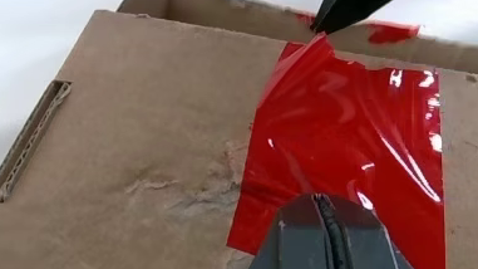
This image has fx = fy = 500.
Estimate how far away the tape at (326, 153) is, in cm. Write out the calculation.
Physical span ≈ 5.0 cm
Edge pixels: (251, 134), (443, 183)
Apparent span = √((443 − 251)² + (183 − 134)²) = 198 px
Distance from the camera = focal length × physical span ÷ apparent span = 500 × 5.0 ÷ 198 = 12.6 cm
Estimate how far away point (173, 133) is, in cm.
13.0
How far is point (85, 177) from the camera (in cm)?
12.1
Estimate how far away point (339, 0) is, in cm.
13.4
